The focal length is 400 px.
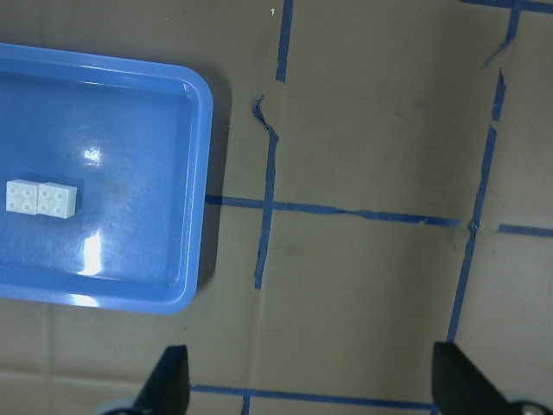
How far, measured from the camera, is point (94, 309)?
0.47 m

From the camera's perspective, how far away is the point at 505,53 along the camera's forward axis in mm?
423

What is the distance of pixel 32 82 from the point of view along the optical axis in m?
0.42

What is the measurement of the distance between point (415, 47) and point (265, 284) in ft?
1.01

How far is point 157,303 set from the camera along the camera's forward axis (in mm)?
442

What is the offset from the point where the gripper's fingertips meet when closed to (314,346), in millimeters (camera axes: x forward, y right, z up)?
(325, 28, -112)

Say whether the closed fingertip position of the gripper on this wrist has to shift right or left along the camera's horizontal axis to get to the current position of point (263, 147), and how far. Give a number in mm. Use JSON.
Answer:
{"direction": "left", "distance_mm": 30}

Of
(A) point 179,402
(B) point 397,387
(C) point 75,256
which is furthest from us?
(B) point 397,387

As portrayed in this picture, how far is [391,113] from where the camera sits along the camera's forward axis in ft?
1.42

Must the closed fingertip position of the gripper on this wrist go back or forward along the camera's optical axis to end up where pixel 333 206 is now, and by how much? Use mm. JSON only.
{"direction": "forward", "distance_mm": 292}

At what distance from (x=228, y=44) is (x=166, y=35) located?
0.212 ft

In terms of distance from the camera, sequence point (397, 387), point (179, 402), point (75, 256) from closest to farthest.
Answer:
point (179, 402) < point (75, 256) < point (397, 387)

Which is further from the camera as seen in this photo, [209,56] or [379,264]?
[379,264]

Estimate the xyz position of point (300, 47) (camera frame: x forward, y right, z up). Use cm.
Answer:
(41.8, 1.9, 16.5)

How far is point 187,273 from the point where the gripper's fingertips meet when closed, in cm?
29.9

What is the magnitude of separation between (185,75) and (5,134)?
0.21 meters

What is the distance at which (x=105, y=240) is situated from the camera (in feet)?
1.49

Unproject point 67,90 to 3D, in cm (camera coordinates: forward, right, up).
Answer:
(42.2, -22.6, 12.1)

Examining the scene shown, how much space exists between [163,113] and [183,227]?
4.99 inches

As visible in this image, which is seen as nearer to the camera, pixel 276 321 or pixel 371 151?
pixel 371 151

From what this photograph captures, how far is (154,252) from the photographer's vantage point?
459 millimetres

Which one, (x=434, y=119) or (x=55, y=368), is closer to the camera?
(x=434, y=119)

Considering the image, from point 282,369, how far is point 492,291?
0.27m

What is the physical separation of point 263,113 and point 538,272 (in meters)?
0.37

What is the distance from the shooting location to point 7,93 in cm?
42.1

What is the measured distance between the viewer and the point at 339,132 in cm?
43.6

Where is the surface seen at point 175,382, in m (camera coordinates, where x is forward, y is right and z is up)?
(0.128, -0.034, -0.057)
